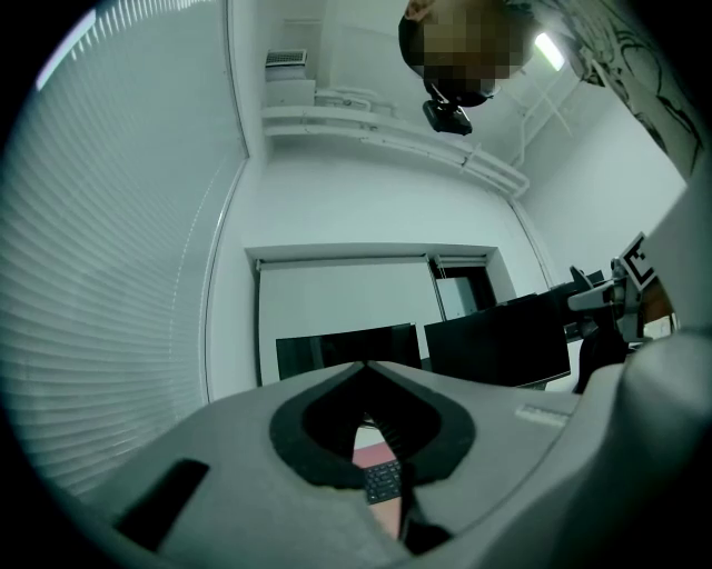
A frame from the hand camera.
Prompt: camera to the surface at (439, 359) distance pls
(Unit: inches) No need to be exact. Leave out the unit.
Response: 24

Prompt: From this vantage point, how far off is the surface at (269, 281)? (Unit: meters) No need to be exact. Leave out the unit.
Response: 0.99

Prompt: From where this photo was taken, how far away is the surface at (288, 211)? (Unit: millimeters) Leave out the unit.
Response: 1041

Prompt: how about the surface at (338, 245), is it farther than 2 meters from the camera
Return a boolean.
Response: False

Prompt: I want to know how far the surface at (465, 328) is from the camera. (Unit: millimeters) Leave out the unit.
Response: 584

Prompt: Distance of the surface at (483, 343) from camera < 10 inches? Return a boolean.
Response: False

